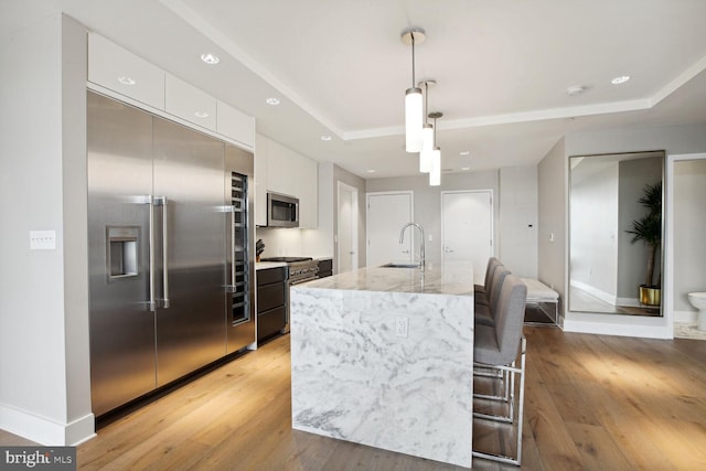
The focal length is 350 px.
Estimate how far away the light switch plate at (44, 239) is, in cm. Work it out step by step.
Edges: (29, 240), (56, 240)
True size: about 15.2 cm
Size in the image = 56 - 29 = 27 px
Distance = focal length * true size / size in the image = 350 * 15.2 / 27 = 197.0 cm
